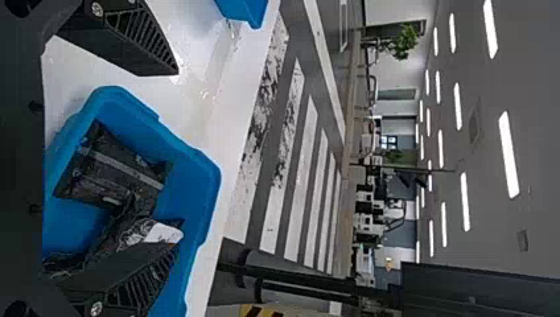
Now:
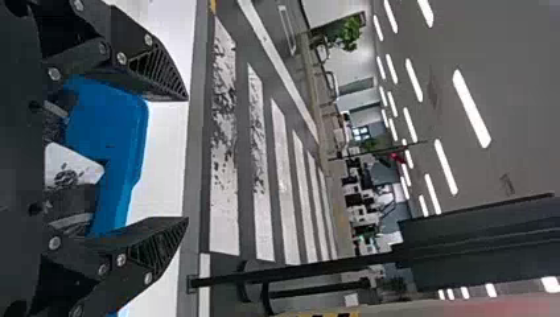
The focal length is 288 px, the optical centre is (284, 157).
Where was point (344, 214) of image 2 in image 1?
[350, 219]
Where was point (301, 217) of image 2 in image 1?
[309, 216]
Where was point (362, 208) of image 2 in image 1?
[369, 217]
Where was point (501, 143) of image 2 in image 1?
[529, 198]
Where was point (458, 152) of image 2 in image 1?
[482, 192]
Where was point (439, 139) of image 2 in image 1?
[466, 173]
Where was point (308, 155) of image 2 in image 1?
[331, 155]
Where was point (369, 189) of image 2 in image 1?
[381, 200]
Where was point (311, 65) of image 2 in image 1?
[356, 65]
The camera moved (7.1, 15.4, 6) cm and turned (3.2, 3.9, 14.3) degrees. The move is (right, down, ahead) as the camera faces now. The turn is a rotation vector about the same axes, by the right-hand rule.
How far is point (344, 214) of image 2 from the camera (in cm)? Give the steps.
Same point in image 1: (350, 219)
Lens distortion: small
Without the rotation = (350, 219) rotated by (-3.2, -3.9, -14.3) degrees = (346, 219)
Parallax in y = 219 - 214 = 5 px, too small to triangulate
Depth: about 742.0 cm
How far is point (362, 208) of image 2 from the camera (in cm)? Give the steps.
Same point in image 1: (369, 217)
Lens distortion: small
Without the rotation = (369, 217) rotated by (-3.2, -3.9, -14.3) degrees = (363, 212)
Parallax in y = 212 - 208 = 4 px, too small to triangulate
Depth: about 919.5 cm
